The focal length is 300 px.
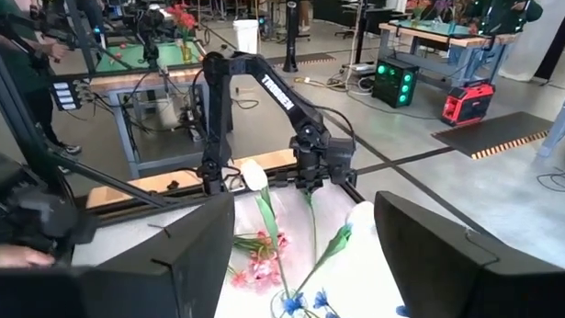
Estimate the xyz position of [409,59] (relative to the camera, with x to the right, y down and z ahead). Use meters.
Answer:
(1.667, -1.313, 3.904)

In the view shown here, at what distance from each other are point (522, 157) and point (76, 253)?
3.559 meters

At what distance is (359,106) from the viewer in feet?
13.048

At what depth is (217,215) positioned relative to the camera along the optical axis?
8.0cm

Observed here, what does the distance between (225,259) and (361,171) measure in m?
2.700

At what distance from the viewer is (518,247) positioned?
1.928m

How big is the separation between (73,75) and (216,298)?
2356 mm

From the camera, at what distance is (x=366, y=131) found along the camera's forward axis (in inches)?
132.44

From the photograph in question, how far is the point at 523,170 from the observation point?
2.691 m

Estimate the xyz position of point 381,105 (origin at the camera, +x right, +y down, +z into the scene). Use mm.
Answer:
(1333, -724, 4007)

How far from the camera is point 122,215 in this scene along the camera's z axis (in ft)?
2.621

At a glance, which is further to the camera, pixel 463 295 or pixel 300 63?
pixel 300 63

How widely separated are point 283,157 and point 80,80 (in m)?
1.636

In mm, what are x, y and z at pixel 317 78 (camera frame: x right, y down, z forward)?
(572, -1324, 4889)

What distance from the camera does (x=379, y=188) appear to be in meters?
2.479

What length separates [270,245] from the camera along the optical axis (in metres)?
0.688

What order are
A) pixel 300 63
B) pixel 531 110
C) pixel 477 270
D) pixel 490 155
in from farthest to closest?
pixel 300 63
pixel 531 110
pixel 490 155
pixel 477 270

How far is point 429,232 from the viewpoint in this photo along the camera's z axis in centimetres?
7.7

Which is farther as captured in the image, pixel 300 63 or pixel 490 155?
pixel 300 63

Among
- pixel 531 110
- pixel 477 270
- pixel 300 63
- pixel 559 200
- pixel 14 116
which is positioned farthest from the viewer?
pixel 300 63

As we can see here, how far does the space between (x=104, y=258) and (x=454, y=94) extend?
12.319ft

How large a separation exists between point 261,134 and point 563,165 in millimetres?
2866

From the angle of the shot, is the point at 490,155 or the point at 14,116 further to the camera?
the point at 490,155
